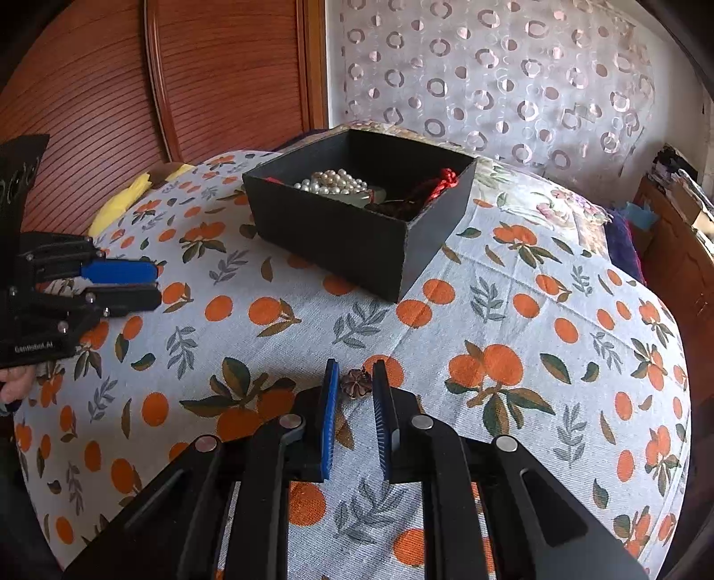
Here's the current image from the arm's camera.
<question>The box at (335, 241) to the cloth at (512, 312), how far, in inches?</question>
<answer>4.7 inches</answer>
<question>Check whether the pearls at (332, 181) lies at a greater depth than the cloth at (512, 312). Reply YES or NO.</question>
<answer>YES</answer>
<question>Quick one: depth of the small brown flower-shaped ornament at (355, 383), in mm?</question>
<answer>126 millimetres</answer>
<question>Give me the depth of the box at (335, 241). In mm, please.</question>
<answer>153 millimetres</answer>
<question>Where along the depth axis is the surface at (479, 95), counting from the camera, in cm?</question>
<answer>131.5 centimetres</answer>
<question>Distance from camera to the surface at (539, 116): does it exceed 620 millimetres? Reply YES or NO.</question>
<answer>YES</answer>
